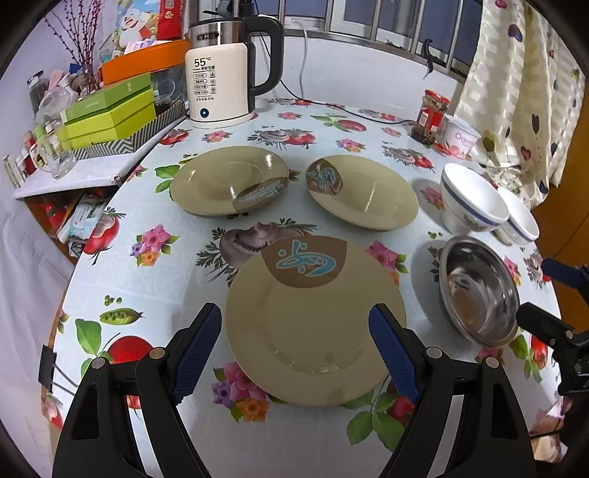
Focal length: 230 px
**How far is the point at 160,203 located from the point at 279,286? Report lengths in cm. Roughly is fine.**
19 centimetres.

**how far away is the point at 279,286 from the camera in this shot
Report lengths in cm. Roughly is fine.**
19 centimetres.

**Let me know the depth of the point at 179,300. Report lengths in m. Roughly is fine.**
0.18 metres.

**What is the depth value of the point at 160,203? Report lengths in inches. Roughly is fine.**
10 inches.

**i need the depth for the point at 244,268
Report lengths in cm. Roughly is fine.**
19 centimetres.

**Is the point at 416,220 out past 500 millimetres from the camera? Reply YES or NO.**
NO.

